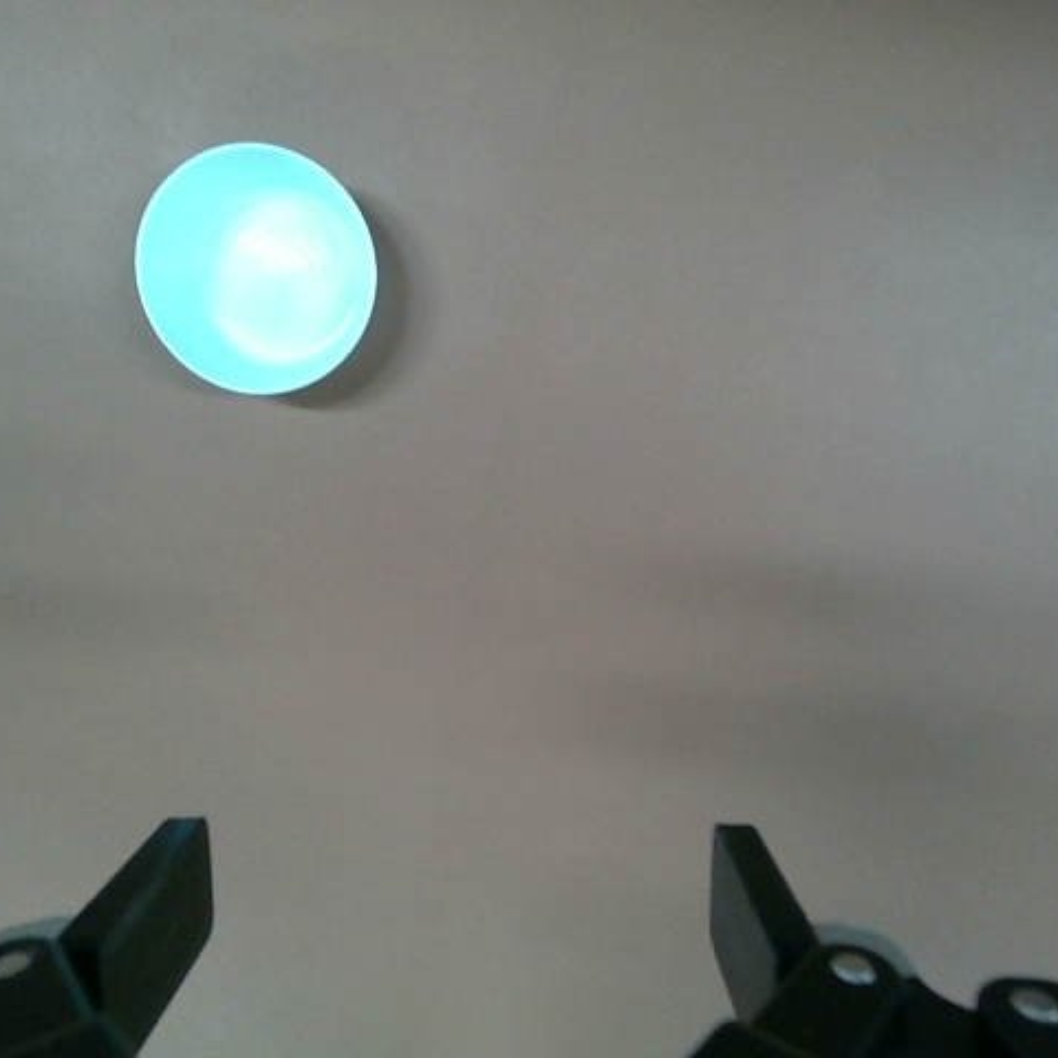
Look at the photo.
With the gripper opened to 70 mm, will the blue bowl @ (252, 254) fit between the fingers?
no
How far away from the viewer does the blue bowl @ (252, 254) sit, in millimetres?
around 454 mm
